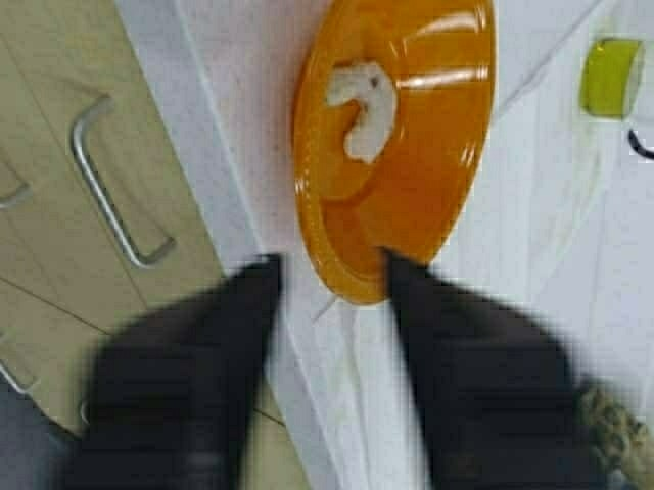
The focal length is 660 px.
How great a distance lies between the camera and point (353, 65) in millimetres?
311

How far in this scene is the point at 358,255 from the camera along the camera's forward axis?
321mm

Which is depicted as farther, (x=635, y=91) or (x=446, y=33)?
(x=635, y=91)

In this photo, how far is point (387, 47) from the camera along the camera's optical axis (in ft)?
1.091

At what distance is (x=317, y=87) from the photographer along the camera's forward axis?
0.768 ft

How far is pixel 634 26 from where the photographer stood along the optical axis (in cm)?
74.5

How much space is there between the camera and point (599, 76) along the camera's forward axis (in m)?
0.645

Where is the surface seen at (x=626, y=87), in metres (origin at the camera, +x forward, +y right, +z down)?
(0.629, 0.258, -0.138)

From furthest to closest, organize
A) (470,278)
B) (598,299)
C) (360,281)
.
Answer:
(598,299), (470,278), (360,281)

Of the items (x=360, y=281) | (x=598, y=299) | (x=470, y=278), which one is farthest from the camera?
(x=598, y=299)

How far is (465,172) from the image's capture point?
36.0 cm

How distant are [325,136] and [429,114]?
0.233 ft

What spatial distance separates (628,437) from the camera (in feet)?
3.641

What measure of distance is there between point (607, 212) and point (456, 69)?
0.658 m

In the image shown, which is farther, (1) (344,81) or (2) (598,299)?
(2) (598,299)

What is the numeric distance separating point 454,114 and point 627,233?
0.671m

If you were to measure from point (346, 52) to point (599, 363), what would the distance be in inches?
39.09

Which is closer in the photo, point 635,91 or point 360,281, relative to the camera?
point 360,281

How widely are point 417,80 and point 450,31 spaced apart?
3.1 cm

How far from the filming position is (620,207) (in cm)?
91.0

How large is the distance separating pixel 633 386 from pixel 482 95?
0.962m

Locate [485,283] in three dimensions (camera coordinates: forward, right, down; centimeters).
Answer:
(55.5, 10.8, 4.5)

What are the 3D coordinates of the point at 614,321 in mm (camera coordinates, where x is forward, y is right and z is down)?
(1060, 415, 148)
